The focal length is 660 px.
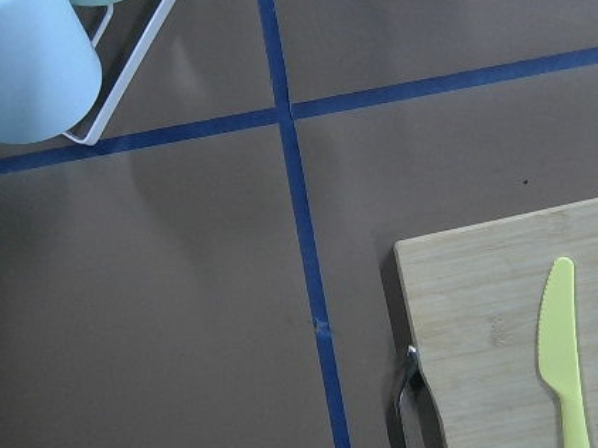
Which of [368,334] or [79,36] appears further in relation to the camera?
[368,334]

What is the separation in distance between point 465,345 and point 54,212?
0.876ft

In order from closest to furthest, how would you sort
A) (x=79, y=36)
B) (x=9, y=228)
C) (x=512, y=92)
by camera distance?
(x=79, y=36) → (x=512, y=92) → (x=9, y=228)

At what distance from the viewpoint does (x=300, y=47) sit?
406 millimetres

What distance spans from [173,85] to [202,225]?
0.088 meters

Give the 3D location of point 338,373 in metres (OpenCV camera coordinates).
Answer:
(0.024, 0.093, 0.401)

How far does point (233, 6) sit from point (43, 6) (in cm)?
15.2

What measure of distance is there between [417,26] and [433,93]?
4.2 cm

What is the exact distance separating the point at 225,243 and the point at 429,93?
0.154 m

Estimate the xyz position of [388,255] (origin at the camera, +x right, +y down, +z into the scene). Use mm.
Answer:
(54, 19, 399)

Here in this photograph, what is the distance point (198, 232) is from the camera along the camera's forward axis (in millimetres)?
411

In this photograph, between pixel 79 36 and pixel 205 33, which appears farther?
pixel 205 33

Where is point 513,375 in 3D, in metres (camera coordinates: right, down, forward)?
(0.128, 0.090, 0.383)

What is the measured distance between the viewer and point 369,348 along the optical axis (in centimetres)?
40.0

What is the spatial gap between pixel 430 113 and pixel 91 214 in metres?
0.218

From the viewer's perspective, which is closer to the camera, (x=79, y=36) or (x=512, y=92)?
(x=79, y=36)

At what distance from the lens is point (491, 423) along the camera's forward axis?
38.4 cm

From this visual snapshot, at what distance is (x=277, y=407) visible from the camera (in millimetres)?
405

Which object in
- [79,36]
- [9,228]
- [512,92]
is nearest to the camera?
[79,36]

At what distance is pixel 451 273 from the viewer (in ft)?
1.275

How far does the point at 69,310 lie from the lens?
16.44 inches

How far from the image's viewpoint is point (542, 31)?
39.2 centimetres

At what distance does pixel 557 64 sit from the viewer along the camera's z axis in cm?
39.1
